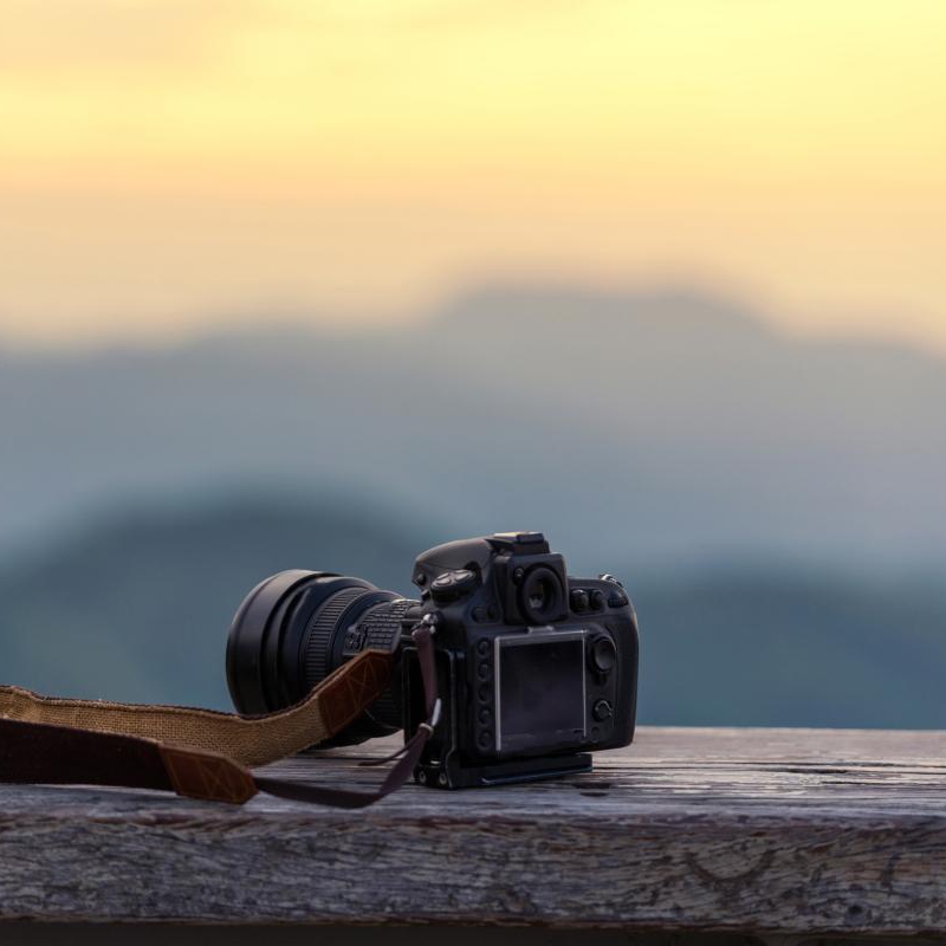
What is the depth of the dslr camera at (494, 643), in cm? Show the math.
Edge pixels: (231, 699), (639, 637)
Physical size ≈ 21.4 cm
Size in pixels = √((639 - 231)² + (699 - 637)²) = 413 px
Focal length ≈ 5500 px
Distance from the camera = focal length × physical size / size in pixels = 5500 × 21.4 / 413 = 285.0 cm
